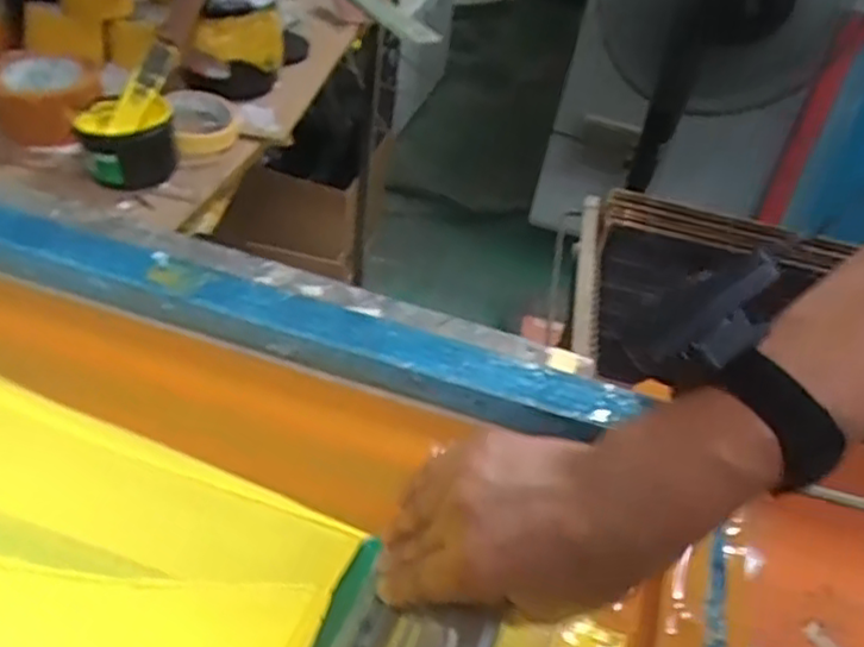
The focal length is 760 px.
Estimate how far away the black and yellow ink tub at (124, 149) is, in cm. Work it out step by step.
Endpoints: (72, 131), (174, 131)
True size ≈ 9.8 cm
Apparent size = 174 - 72 = 102 px
Depth = focal length × true size / apparent size = 760 × 9.8 / 102 = 73.0 cm
